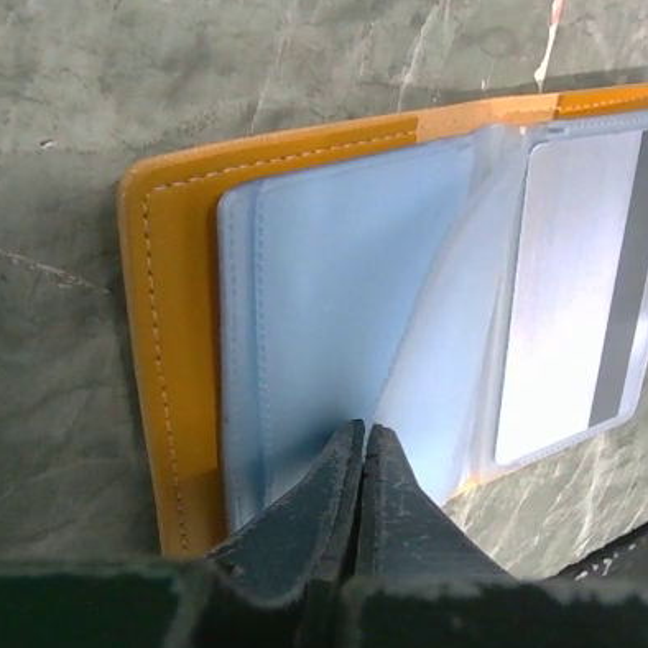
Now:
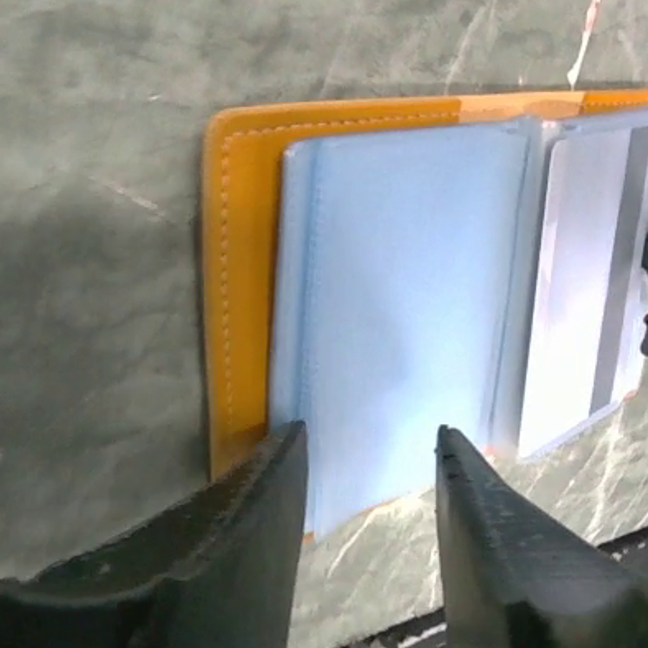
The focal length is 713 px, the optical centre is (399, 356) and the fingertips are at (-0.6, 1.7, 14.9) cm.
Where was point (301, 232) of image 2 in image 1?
[245, 291]
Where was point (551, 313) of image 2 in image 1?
[534, 327]
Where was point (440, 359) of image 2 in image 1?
[418, 401]
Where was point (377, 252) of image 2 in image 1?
[335, 300]
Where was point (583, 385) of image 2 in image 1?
[579, 402]
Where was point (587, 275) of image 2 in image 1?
[580, 285]
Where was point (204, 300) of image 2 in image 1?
[136, 369]
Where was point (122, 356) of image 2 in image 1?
[41, 443]
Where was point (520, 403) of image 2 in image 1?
[497, 422]
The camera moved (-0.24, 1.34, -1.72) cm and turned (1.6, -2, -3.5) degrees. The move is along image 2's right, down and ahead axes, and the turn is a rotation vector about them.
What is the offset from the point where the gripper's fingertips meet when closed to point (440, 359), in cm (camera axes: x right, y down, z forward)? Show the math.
In image 1: (418, 401)
Lens distortion: small
With the camera's turn undone = (418, 401) rotated by (-1.6, 2, 3.5) degrees = (440, 423)
Parallax in y = 423 - 359 = 64 px
Pixels from centre = 423 - 356 = 67 px
Depth = (focal length × move down - pixels from centre × move ahead) / parallax = (713 × 1.34 - 67 × (-1.72)) / 64 = (955.42 - (-115.24)) / 64 = 1070.66 / 64 = 16.7 cm
Right of the camera = (x - centre x) × depth / focal length = (440 - 399) × 16.7 / 713 = 1.0 cm
Down from the camera = (y - centre y) × depth / focal length = (359 - 356) × 16.7 / 713 = 0.1 cm
From the fingertips = (right, down, depth) - fingertips = (1.0, 0.1, 16.7) - (-0.6, 1.7, 14.9) = (1.6, -1.6, 1.8) cm
If I closed now, would that point be between the fingertips? no
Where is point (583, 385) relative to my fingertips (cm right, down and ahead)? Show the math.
In image 1: (579, 402)
Lens distortion: small
With the camera's turn undone = (579, 402) rotated by (-1.6, 2, 3.5) degrees = (602, 434)
Parallax in y = 434 - 385 = 49 px
Pixels from centre = 434 - 356 = 78 px
Depth = (focal length × move down - pixels from centre × move ahead) / parallax = (713 × 1.34 - 78 × (-1.72)) / 49 = (955.42 - (-134.16)) / 49 = 1089.58 / 49 = 22.2 cm
Right of the camera = (x - centre x) × depth / focal length = (583 - 399) × 22.2 / 713 = 5.7 cm
Down from the camera = (y - centre y) × depth / focal length = (385 - 356) × 22.2 / 713 = 0.9 cm
From the fingertips = (right, down, depth) - fingertips = (5.7, 0.9, 22.2) - (-0.6, 1.7, 14.9) = (6.3, -0.8, 7.3) cm
If I closed now, would that point be between the fingertips? no
